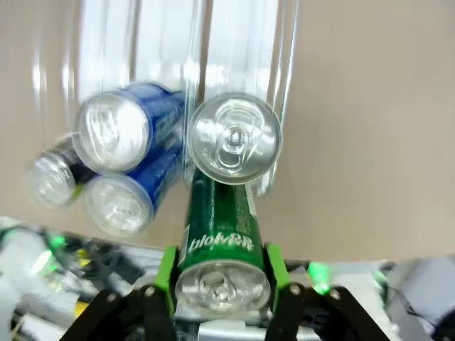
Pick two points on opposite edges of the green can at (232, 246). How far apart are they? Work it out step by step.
Physical span ≈ 4.2 cm
Opposite edges: (184, 238), (261, 251)
Span in the image = √((261 − 184)² + (251 − 238)²) = 78 px
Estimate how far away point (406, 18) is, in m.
0.213
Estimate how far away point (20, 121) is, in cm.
27.8
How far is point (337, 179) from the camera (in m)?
0.301
